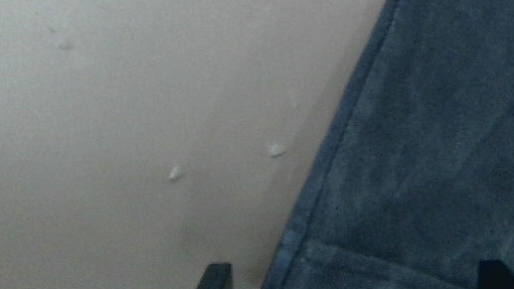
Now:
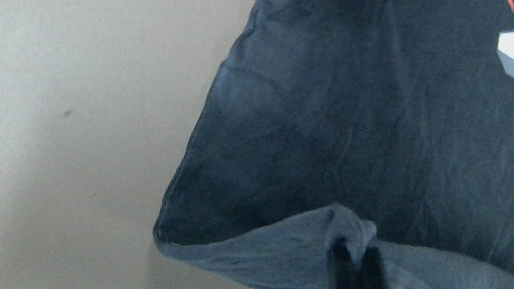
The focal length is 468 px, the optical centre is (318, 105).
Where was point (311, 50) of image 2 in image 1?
out of view
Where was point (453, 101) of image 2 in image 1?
out of view
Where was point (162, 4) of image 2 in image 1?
out of view
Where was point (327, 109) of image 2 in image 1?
out of view
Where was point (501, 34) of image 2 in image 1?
out of view
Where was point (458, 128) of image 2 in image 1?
out of view
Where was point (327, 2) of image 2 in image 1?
out of view
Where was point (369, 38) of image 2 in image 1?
out of view
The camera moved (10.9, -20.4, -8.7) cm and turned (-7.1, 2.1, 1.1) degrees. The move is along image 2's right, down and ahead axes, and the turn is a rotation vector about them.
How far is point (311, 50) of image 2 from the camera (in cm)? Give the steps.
Match in image 1: out of view, so can't triangulate
Depth ~ 28.1 cm
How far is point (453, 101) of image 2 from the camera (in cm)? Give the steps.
Match in image 1: out of view, so can't triangulate
Depth ~ 33.1 cm
